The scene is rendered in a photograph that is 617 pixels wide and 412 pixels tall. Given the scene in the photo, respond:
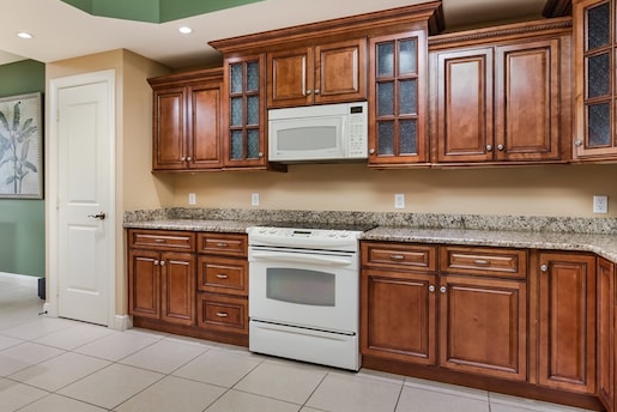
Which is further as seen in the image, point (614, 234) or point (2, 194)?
point (2, 194)

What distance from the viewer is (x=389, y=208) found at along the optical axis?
3.23 meters

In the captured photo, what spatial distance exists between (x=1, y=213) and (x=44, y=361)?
292 centimetres

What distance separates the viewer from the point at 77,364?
9.00 ft

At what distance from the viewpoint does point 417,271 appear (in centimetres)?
256

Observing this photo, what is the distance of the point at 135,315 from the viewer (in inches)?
136

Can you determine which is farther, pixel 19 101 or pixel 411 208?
pixel 19 101

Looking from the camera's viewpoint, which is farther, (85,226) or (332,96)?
(85,226)

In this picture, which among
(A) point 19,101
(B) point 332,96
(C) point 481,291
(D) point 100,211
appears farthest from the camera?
(A) point 19,101

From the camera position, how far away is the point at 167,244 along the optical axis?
3288 millimetres

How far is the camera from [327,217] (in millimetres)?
3414

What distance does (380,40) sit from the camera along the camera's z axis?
111 inches

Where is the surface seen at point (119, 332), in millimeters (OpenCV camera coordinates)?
(-1627, 1081, 3398)

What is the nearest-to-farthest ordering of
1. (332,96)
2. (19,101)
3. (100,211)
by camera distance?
1. (332,96)
2. (100,211)
3. (19,101)

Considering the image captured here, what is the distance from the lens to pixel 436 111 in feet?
9.04

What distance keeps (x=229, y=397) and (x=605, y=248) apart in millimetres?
2172

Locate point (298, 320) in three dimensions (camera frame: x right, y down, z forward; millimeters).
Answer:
(-72, 790, 2818)

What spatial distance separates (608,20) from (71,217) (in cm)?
425

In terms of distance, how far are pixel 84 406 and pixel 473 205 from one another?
9.23ft

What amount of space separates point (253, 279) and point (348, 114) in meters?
1.39

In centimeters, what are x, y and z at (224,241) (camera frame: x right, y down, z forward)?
(-66, 27, 310)

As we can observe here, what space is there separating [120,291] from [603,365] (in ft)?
11.2

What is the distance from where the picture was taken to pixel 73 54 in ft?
11.5
